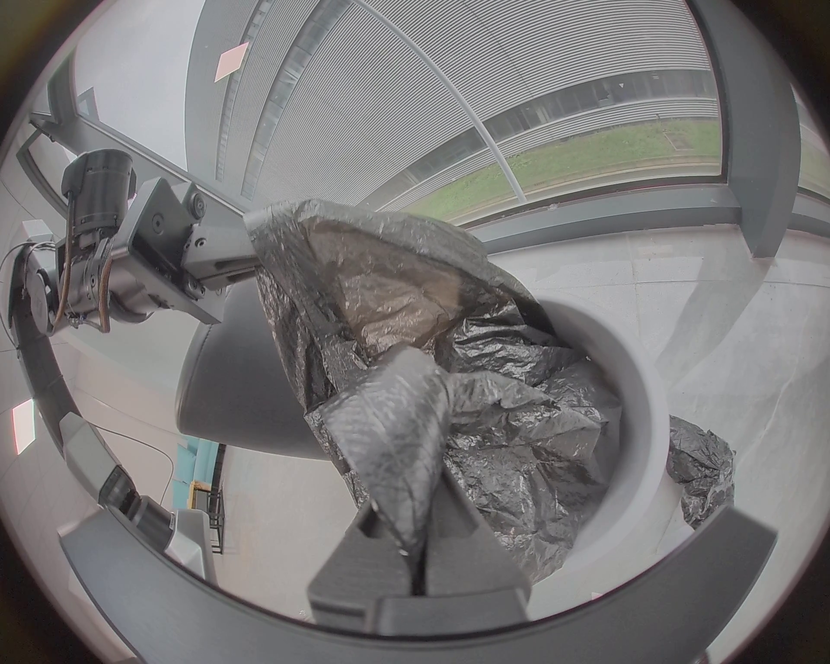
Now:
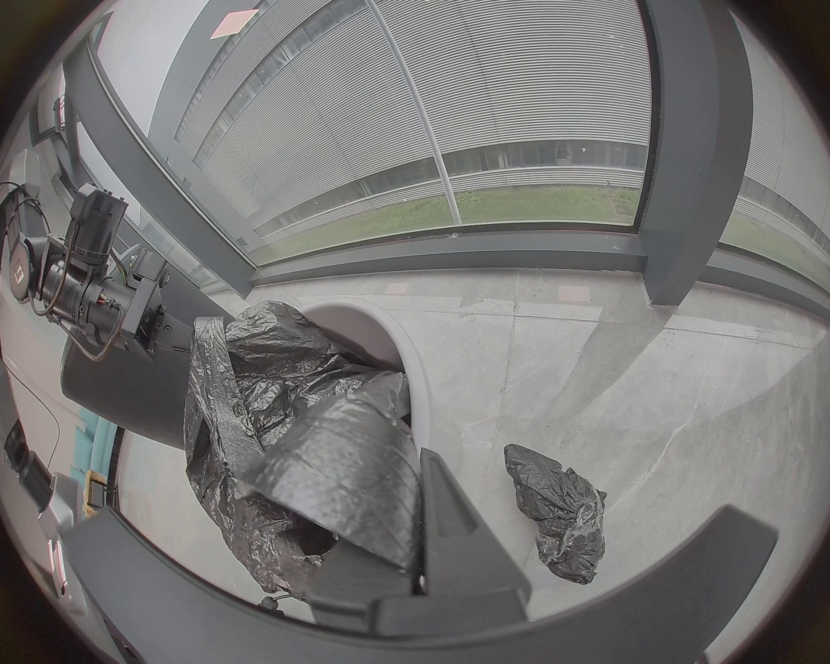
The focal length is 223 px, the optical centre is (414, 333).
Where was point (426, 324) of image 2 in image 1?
hidden
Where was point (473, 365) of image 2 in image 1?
hidden
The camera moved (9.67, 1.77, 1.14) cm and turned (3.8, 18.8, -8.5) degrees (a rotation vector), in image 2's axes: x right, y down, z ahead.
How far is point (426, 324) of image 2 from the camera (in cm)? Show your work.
In image 1: hidden, so can't triangulate
Depth ≈ 44.0 cm
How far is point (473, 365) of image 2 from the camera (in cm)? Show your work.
In image 1: hidden, so can't triangulate
Depth ≈ 36.1 cm
